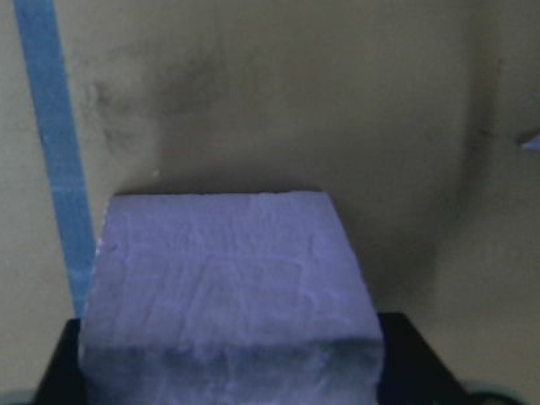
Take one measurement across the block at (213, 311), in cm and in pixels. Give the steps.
Real size: about 5.8 cm
Opposite edges: (84, 311), (375, 311)
Size in the image = 375 - 84 = 291 px
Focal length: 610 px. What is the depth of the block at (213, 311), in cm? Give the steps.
Depth = focal length * real size / size in the image = 610 * 5.8 / 291 = 12.2 cm
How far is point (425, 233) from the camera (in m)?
0.173
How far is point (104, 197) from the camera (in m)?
0.172
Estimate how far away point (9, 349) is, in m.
0.194
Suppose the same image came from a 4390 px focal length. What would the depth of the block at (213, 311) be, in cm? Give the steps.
Depth = focal length * real size / size in the image = 4390 * 5.8 / 291 = 87.5 cm
